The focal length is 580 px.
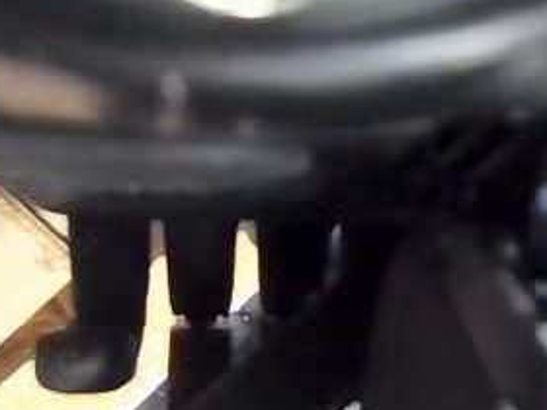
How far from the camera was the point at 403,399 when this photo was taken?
0.06 m

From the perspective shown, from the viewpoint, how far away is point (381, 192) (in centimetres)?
6.1

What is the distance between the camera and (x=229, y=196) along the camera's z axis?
62 millimetres

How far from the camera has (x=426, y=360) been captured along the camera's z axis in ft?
0.17

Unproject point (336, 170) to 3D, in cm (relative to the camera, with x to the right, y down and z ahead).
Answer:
(0.6, -0.3, 5.7)

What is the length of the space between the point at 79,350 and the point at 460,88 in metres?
0.09

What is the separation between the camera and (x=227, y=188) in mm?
59

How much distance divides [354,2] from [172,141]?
0.061ft

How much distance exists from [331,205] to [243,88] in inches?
0.73

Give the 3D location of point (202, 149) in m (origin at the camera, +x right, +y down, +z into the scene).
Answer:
(-0.006, -0.005, 0.054)

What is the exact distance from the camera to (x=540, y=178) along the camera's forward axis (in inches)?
1.92

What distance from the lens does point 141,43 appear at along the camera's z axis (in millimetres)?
49

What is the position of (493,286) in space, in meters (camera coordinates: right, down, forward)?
(0.017, 0.006, 0.046)

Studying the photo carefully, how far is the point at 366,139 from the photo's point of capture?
5.4 centimetres

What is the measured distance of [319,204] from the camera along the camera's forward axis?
0.208 ft

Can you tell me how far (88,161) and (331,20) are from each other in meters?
0.03
